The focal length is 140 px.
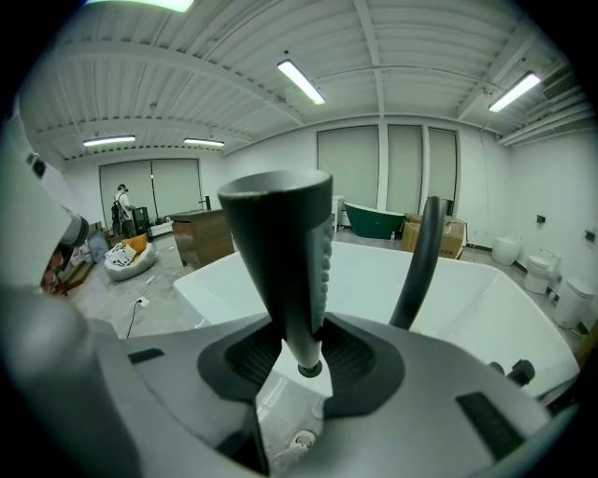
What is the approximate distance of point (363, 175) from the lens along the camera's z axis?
316.1 centimetres

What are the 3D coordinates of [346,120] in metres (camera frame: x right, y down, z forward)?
(1.180, -3.101, 2.867)

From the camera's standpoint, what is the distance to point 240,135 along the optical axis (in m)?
3.712

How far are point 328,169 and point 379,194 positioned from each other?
59.71 inches

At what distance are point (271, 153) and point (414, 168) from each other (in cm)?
408.0

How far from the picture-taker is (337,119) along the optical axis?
294.7 centimetres

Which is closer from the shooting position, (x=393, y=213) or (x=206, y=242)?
(x=206, y=242)

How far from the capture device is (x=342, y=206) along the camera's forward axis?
11.255 feet

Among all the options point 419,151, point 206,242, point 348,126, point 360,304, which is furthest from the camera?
point 348,126

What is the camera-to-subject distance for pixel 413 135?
2.243 meters

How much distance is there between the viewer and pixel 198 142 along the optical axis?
2.905m

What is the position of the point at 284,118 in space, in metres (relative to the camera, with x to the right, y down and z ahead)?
(-0.420, -3.323, 3.060)

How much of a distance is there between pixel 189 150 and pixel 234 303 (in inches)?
245.75

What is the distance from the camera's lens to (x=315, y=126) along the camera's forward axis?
128.34 inches

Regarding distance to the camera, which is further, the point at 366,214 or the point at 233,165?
the point at 233,165

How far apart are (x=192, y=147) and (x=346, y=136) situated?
5.228 m

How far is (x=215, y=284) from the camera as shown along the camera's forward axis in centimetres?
49.3

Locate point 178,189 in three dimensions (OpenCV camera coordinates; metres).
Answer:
(-4.413, -1.918, 4.024)

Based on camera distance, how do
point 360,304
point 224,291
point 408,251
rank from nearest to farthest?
1. point 224,291
2. point 360,304
3. point 408,251

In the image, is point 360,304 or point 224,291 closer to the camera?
point 224,291

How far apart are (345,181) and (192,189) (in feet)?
17.778

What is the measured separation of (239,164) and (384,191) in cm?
514.0

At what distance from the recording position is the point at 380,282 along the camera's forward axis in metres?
0.671
